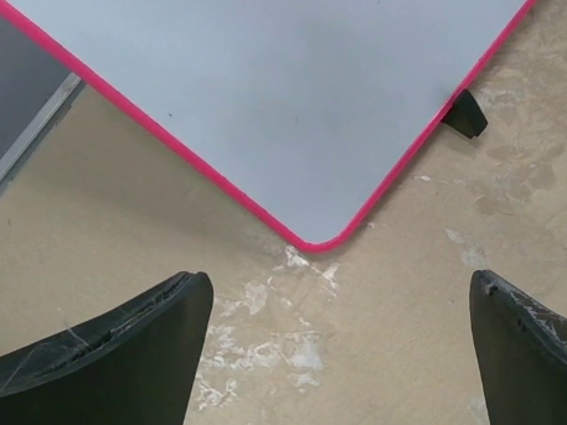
1. For the spot at pixel x=259, y=208 and the spot at pixel x=526, y=302, how much farther from the camera is the first?
18.7 centimetres
2. What is the range offset of the spot at pixel x=11, y=300 behind the spot at pixel x=473, y=369?
5.4 centimetres
3. From this vantage point, how far off is the spot at pixel x=284, y=306?
34.1 centimetres
4. what depth is the spot at pixel x=29, y=91 at
41.7 centimetres
5. the depth at the spot at pixel x=482, y=259?
32.7 centimetres
